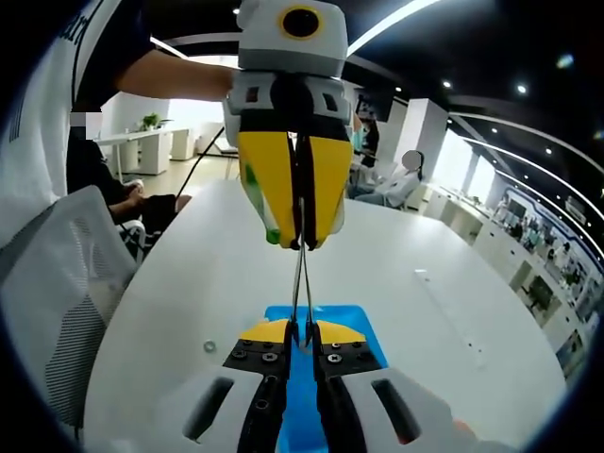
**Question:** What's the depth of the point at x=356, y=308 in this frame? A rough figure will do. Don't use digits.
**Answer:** Nine inches

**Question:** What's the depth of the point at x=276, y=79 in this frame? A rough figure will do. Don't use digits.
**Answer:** Four inches

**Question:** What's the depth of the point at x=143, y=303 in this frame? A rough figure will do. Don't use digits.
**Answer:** Eight inches

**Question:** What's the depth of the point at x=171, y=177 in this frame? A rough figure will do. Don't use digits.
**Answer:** Ninety-eight inches

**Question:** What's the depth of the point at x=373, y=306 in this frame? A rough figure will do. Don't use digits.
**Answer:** Twelve inches

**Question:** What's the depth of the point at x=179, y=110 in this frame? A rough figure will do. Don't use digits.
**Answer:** One hundred twenty-five inches

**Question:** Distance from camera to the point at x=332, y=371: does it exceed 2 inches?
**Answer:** Yes

